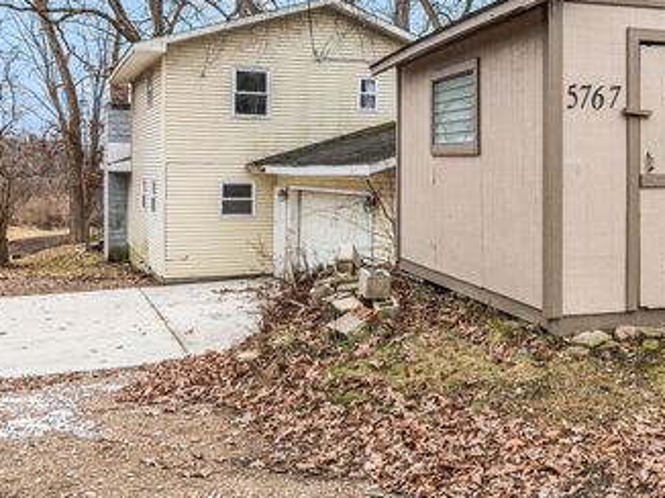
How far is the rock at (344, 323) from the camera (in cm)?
729.3
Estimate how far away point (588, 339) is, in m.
6.105
